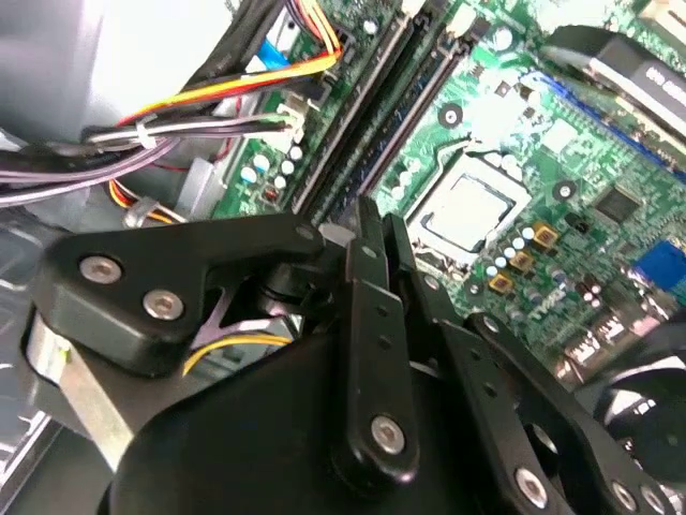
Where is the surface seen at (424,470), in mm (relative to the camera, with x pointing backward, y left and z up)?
(-70, -14, -36)

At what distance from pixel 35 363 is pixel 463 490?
8.1cm

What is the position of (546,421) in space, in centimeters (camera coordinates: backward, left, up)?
(-10.0, -4.8, -4.0)

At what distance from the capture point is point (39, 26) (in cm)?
20.8

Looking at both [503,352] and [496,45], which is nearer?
[503,352]

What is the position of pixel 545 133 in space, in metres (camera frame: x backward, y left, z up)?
(-0.208, -0.100, 0.059)

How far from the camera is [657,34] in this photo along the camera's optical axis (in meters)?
0.183

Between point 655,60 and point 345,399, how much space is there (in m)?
0.139

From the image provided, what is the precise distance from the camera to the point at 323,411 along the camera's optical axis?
72 millimetres

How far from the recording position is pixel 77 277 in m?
0.070

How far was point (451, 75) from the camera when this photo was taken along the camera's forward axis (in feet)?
0.635

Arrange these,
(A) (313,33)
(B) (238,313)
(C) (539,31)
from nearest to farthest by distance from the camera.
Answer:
1. (B) (238,313)
2. (A) (313,33)
3. (C) (539,31)

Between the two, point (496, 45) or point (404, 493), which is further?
point (496, 45)

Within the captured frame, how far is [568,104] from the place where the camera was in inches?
7.85

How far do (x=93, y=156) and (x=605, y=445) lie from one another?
0.610ft

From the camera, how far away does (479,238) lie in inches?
9.22

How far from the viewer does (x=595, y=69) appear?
0.132 m

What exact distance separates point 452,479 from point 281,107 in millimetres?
159

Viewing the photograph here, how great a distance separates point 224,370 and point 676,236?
11.91 inches

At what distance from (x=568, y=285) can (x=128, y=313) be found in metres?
0.254

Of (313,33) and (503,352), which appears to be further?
(313,33)

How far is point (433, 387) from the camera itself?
9.0 cm

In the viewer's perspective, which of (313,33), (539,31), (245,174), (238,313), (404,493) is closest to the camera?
(404,493)
